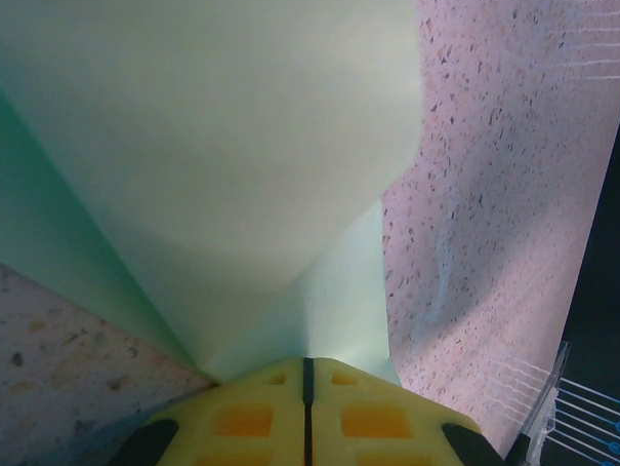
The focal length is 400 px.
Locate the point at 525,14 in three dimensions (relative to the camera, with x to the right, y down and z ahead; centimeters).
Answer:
(8.2, -8.3, 15.1)

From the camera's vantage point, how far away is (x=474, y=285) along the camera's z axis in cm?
18.5

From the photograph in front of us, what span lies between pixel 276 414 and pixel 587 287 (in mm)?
624

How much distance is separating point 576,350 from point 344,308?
624mm

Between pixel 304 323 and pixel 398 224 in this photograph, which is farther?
pixel 398 224

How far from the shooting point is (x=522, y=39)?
0.506 feet

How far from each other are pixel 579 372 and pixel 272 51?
2.257ft

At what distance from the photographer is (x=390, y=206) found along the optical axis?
0.110 meters

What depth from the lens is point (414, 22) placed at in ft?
0.318

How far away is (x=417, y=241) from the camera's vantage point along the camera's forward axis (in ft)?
0.420

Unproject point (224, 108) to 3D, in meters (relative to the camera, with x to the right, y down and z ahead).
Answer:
(-0.013, -0.020, 0.063)

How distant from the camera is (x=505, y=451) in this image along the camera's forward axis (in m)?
0.397

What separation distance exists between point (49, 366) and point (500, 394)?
0.319 m

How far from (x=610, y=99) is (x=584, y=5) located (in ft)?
0.590

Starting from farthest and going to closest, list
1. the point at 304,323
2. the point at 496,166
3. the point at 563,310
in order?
the point at 563,310 > the point at 496,166 > the point at 304,323

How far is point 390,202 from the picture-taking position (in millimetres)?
109

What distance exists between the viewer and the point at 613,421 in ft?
1.849

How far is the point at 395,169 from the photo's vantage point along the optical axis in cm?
10.7

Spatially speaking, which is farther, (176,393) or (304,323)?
(304,323)

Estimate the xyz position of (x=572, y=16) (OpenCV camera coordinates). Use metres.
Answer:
(0.130, -0.107, 0.198)

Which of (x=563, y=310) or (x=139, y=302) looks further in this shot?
(x=563, y=310)

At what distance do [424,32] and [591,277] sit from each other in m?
0.580

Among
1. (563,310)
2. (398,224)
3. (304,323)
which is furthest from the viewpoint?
(563,310)
